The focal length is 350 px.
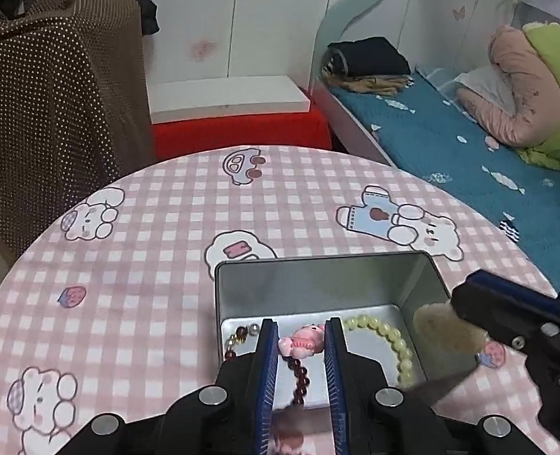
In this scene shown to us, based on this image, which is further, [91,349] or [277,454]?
[91,349]

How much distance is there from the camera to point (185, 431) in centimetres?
6.6

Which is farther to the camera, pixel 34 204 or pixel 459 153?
pixel 459 153

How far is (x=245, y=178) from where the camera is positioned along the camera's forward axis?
38.5cm

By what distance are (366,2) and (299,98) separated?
57.1 cm

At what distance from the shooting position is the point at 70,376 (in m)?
0.208

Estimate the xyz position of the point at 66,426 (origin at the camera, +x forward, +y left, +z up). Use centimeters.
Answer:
(18.1, 14.8, -13.1)

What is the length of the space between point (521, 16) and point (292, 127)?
1.522 m

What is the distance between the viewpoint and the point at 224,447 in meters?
0.066

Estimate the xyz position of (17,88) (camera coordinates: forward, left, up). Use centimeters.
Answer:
(55.0, 55.4, 29.4)

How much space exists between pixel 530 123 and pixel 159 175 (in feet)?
4.304

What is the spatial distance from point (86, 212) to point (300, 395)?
0.273m

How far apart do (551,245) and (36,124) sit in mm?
1329

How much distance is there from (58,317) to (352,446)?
26.4cm

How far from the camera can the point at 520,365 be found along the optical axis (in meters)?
0.236

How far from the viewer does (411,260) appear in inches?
9.23

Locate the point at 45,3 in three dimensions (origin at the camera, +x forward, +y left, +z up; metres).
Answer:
(0.777, 0.764, 0.721)

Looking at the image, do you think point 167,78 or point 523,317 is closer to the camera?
point 523,317

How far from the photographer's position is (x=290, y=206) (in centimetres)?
35.7

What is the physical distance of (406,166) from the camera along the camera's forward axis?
0.982 m

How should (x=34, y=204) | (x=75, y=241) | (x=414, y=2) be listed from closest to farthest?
(x=75, y=241), (x=34, y=204), (x=414, y=2)

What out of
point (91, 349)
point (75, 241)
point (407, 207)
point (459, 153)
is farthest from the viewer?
point (459, 153)

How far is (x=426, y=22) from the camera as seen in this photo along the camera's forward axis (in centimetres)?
142.2
